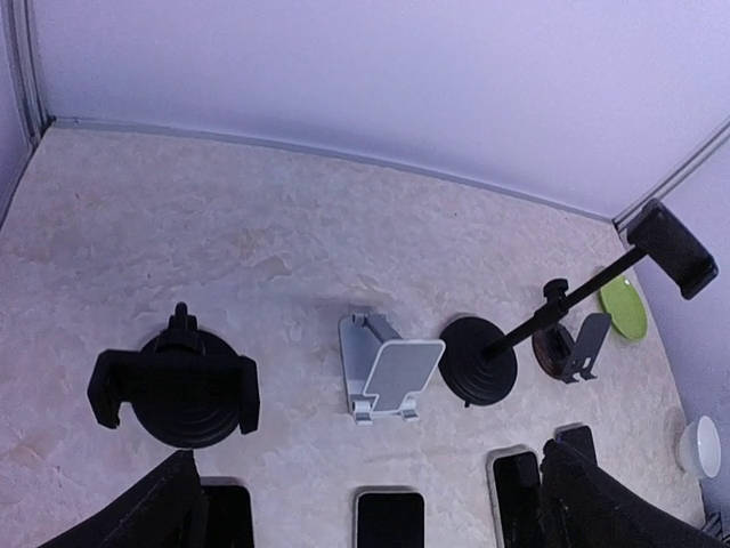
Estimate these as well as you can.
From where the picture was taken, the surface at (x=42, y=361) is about 28.7 cm away.
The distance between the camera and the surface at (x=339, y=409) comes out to 38.3 cm.
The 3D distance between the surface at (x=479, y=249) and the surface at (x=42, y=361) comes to 56.9 cm.
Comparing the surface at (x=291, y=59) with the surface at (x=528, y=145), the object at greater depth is the surface at (x=528, y=145).
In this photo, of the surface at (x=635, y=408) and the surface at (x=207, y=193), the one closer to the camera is the surface at (x=207, y=193).
